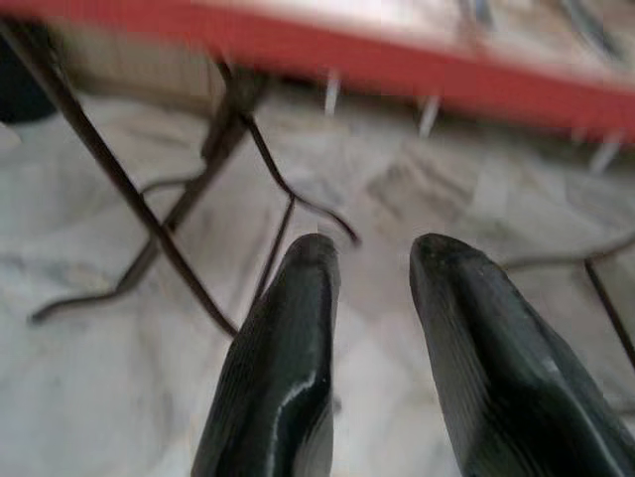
I'm wondering how far pixel (x=16, y=321) is from pixel (x=204, y=380).
1: 91 mm
2: 193 mm
3: 410 mm
4: 43 mm
3

I'm wondering how far pixel (x=160, y=411) is from pixel (x=57, y=431).
1: 180 mm
2: 383 mm
3: 85 mm
1

I'm wondering how far pixel (x=188, y=368) is from pixel (x=72, y=322).
1: 122 mm
2: 56 mm
3: 266 mm
4: 582 mm
3

How far does pixel (x=160, y=411) lie from the point of view of this shot?
1: 358 mm
2: 731 mm
2

Is the camera more than 30 mm away from pixel (x=445, y=292)?
1: Yes
2: No
1

Tell me if pixel (x=188, y=368) is beyond 1200 mm from the camera.
1: Yes
2: No
2

